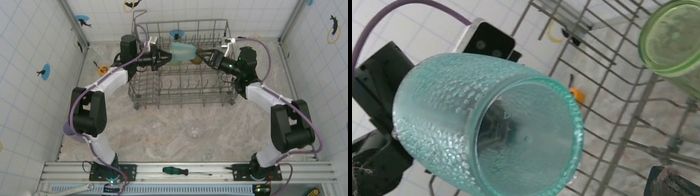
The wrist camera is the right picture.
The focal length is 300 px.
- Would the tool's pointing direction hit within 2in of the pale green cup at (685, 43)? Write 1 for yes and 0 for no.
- 0
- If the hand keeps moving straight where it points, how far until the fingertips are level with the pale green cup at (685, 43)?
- 134mm
